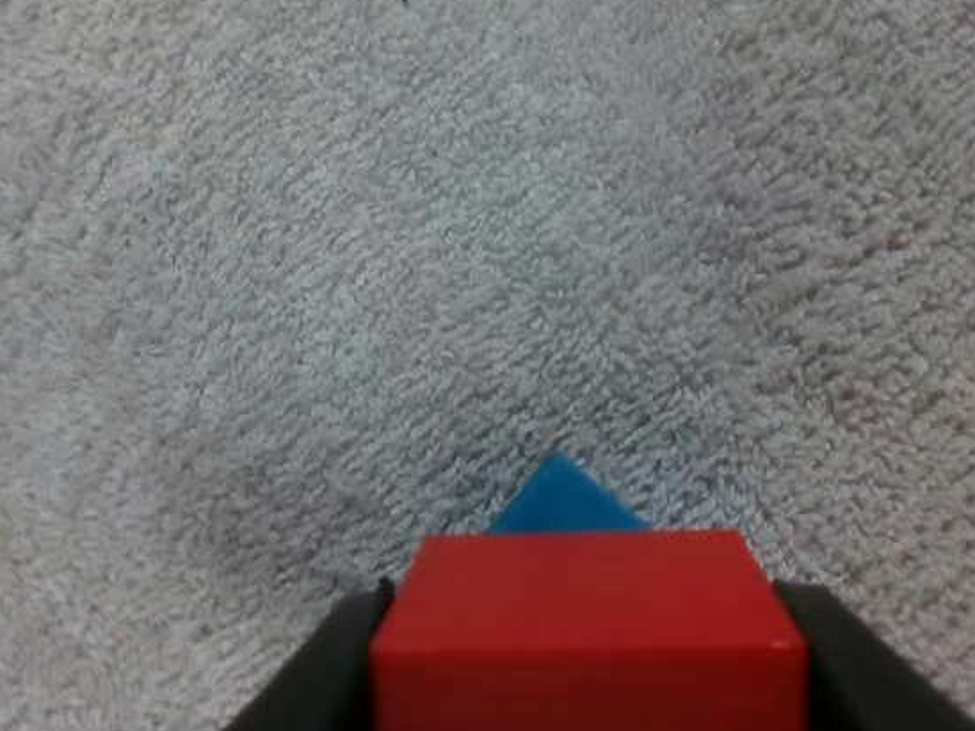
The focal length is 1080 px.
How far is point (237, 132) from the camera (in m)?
0.197
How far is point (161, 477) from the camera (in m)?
0.191
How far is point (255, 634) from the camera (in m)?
0.188
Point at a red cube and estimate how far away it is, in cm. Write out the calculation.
Pixel: (568, 650)
Endpoints: (372, 650), (805, 650)
Size in pixels = 805 − 372 = 433 px
Physical size ≈ 3.7 cm
Distance = focal length × physical size ÷ size in pixels = 1080 × 3.7 ÷ 433 = 9.2 cm
